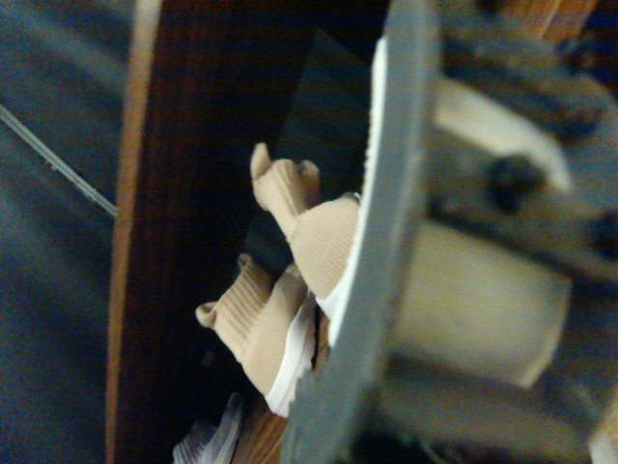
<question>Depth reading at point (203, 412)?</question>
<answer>About 30.2 cm.</answer>
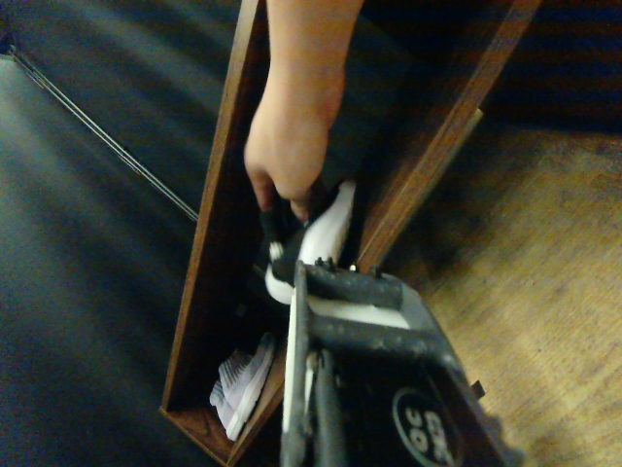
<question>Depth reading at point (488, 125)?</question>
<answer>About 33.9 cm.</answer>
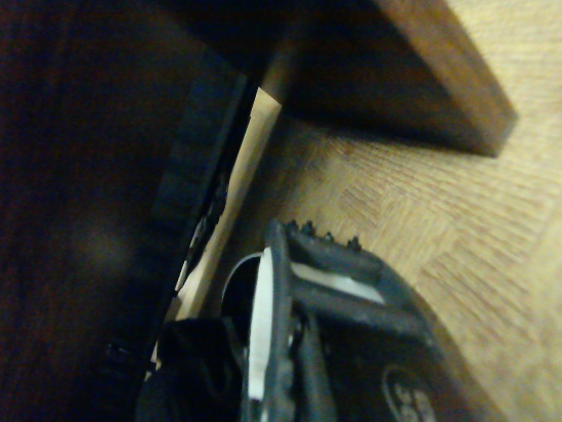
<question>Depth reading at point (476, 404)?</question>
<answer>About 7.1 cm.</answer>
